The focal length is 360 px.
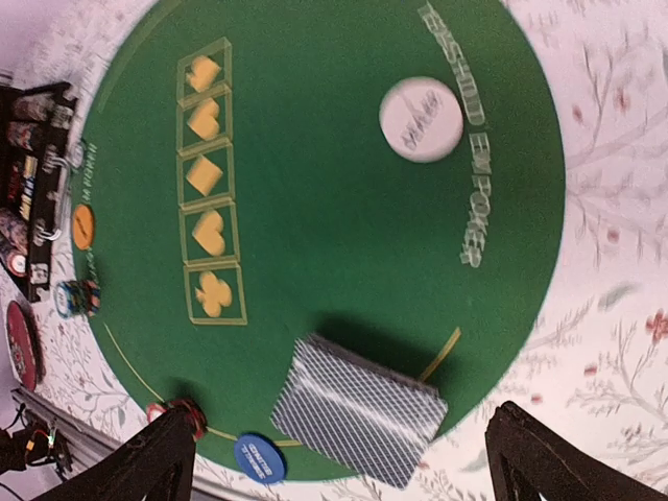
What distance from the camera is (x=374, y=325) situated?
0.21m

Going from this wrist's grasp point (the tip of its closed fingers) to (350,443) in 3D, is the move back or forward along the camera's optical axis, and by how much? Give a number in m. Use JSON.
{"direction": "forward", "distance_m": 0.089}

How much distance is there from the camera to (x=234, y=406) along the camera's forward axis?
0.25m

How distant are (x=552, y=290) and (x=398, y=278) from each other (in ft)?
0.29

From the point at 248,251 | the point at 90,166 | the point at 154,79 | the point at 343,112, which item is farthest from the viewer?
the point at 90,166

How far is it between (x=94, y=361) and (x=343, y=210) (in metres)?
0.35

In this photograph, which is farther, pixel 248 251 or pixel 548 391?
pixel 248 251

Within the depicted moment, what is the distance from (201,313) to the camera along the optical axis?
25.9cm

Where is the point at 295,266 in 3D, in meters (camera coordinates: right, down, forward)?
(-0.026, 0.012, 0.226)

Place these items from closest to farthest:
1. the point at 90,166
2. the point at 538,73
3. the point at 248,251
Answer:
the point at 538,73 → the point at 248,251 → the point at 90,166

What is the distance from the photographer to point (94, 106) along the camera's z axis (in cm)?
32.9

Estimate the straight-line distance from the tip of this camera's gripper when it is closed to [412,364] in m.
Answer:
0.12

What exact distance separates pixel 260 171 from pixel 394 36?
12.7 centimetres

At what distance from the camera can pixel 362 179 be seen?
0.21 meters

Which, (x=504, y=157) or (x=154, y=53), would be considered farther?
(x=154, y=53)

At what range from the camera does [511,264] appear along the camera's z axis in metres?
0.18

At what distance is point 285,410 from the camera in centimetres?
19.9

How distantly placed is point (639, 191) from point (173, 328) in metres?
0.35

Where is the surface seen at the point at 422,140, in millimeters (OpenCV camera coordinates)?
(49, -62, 193)

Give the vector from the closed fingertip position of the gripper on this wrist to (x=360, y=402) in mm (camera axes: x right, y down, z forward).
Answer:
(12, 32, 90)

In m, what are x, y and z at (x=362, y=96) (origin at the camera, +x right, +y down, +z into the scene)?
(0.017, -0.094, 0.207)

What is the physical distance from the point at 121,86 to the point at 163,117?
101 mm

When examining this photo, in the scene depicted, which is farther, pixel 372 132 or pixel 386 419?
pixel 372 132

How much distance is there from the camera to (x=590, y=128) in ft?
0.52

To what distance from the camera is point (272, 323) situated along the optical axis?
234 mm

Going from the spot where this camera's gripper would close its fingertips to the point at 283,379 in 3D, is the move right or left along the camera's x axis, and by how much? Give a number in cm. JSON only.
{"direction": "left", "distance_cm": 3.8}

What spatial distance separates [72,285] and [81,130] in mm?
191
